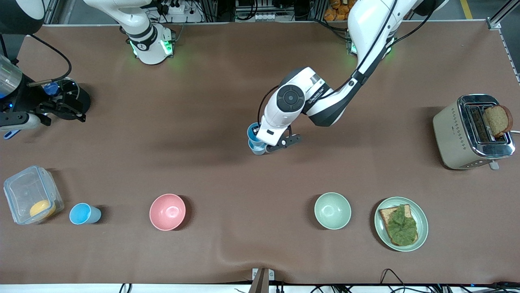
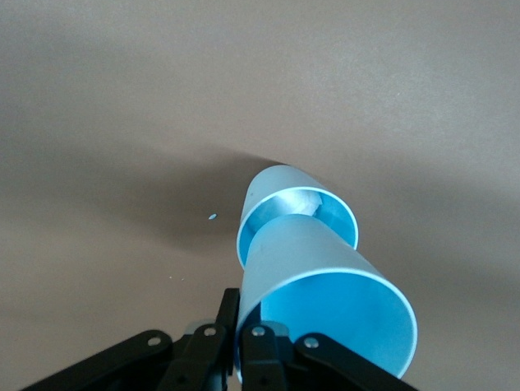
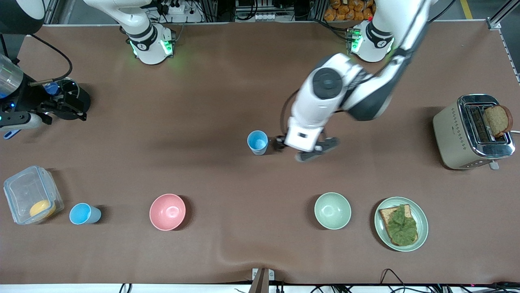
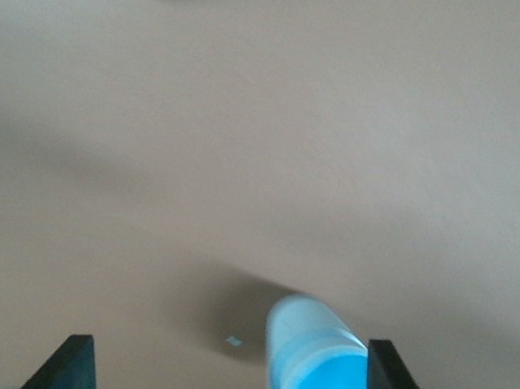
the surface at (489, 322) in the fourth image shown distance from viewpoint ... 43.1 cm
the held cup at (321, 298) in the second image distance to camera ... 19.2 cm
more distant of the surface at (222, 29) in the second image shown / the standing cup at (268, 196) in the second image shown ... The surface at (222, 29) in the second image shown
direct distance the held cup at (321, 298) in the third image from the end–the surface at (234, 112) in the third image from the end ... 14.8 cm
